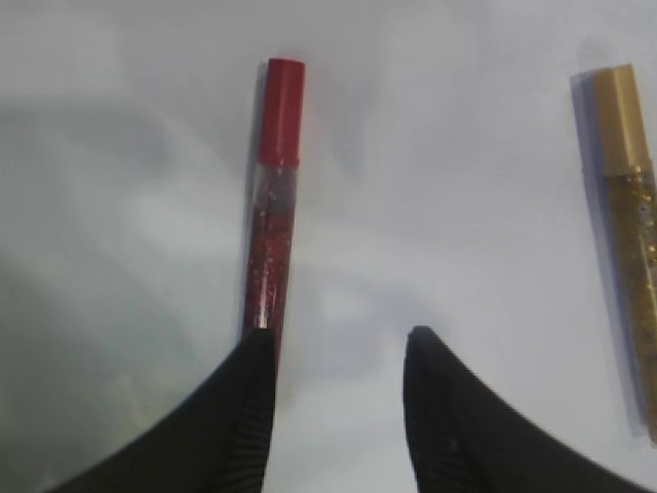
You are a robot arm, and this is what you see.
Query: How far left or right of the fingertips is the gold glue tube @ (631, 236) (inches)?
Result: right: 3.7
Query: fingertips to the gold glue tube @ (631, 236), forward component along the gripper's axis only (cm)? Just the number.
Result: 5.0
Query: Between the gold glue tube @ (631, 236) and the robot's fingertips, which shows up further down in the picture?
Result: the robot's fingertips
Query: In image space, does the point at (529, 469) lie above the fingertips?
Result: no
